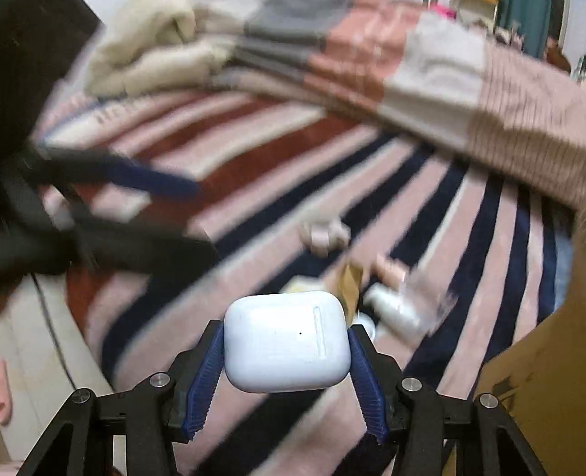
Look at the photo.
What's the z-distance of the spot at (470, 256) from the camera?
Around 10.9 inches.
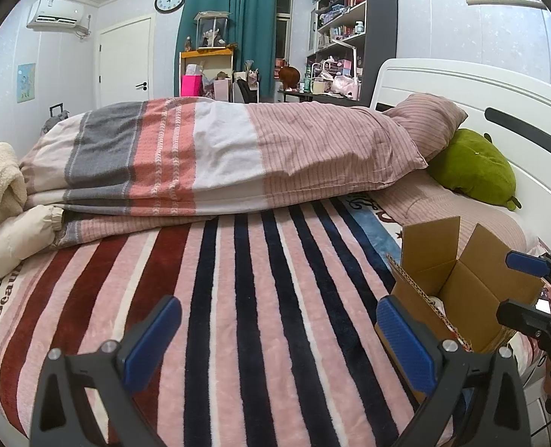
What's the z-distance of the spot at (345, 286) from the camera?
Around 15.1 inches.
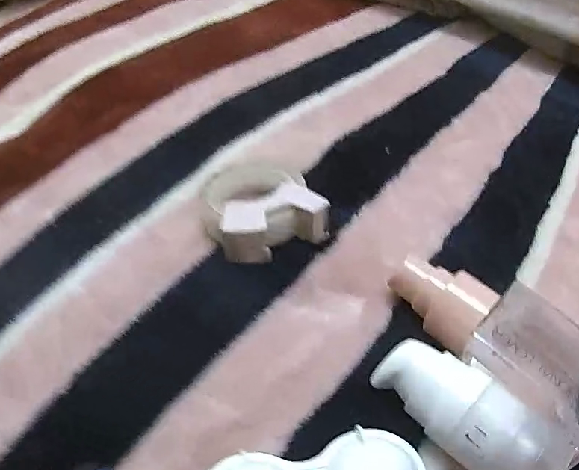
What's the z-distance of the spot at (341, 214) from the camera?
Around 7.3 inches.
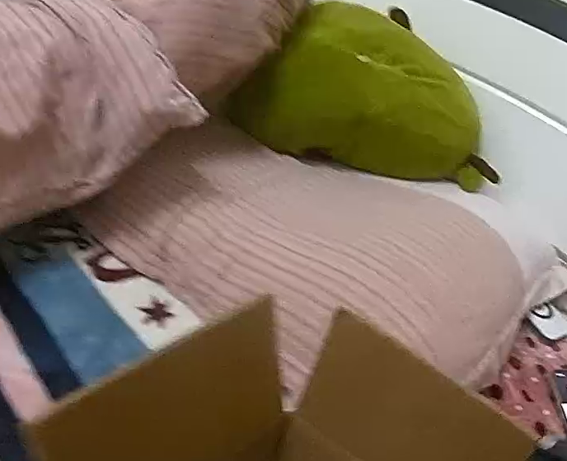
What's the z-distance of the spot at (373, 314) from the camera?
Around 15.7 inches.
